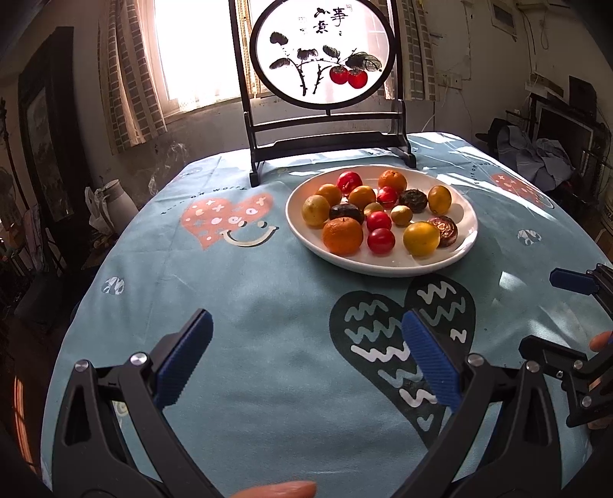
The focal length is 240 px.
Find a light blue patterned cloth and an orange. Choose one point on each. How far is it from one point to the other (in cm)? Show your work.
Light blue patterned cloth: at (307, 384), depth ~ 15.9 cm
Orange: at (341, 236), depth ~ 24.3 cm
Offset in the image plane ~ 12.3 cm
Depth offset = 24.3 - 15.9 = 8.4 cm
Total distance = sqrt(offset in the image plane**2 + depth offset**2) = sqrt(12.3**2 + 8.4**2) = 14.9 cm
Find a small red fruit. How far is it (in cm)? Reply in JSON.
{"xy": [375, 220], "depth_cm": 26.7}
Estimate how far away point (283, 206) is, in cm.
36.2
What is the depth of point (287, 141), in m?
0.485
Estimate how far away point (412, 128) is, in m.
1.004
